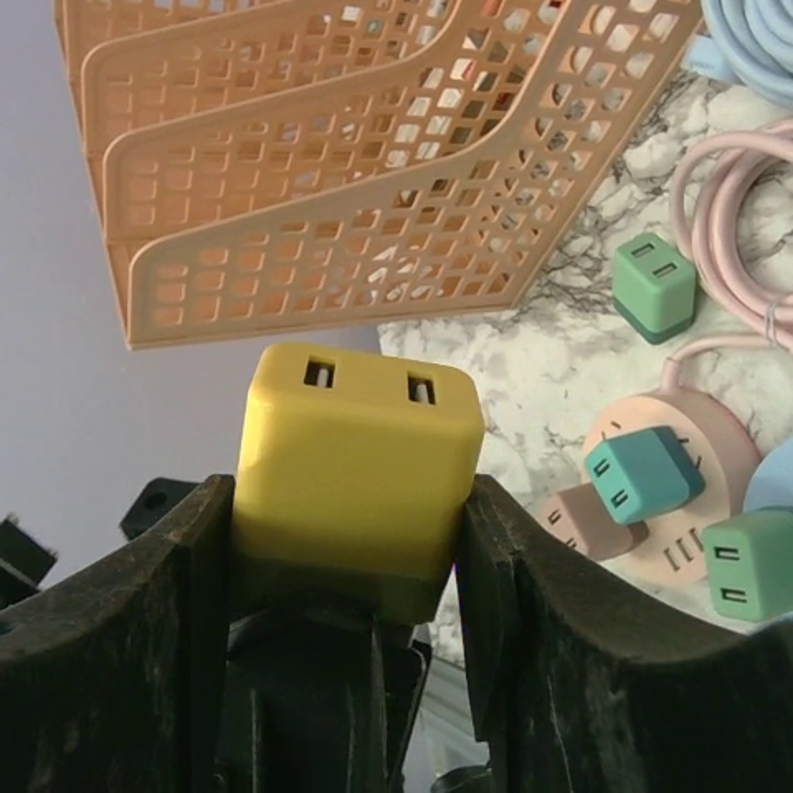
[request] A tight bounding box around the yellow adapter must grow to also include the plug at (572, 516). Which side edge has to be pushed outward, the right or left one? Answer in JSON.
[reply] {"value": "right"}
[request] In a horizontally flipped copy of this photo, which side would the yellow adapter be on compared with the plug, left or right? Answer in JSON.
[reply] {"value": "right"}
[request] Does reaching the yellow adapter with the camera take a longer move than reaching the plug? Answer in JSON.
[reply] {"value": "no"}
